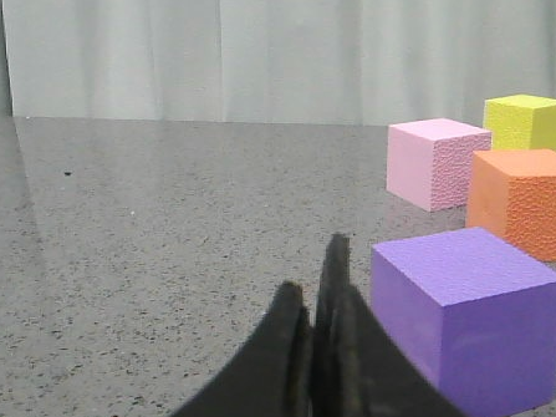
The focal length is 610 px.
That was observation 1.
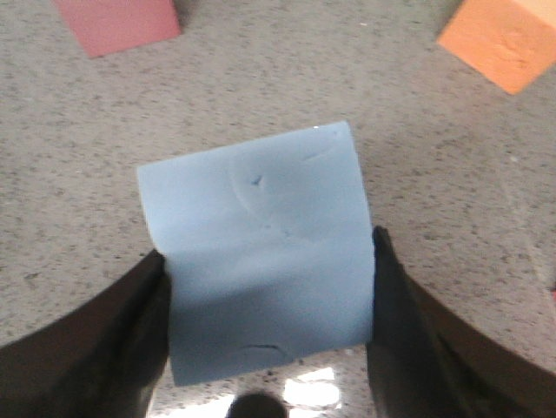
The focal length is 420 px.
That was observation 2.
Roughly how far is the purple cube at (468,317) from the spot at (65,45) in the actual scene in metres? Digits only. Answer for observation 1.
0.730
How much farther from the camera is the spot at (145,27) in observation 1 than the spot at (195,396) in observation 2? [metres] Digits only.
0.560
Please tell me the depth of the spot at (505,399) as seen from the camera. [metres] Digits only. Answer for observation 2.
0.062
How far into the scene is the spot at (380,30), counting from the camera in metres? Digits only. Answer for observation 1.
0.743
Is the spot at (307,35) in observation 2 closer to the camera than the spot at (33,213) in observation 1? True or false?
True
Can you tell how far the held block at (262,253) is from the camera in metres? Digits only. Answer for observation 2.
0.107
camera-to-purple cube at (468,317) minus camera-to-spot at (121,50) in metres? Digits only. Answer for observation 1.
-0.577
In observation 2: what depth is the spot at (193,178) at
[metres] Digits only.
0.110
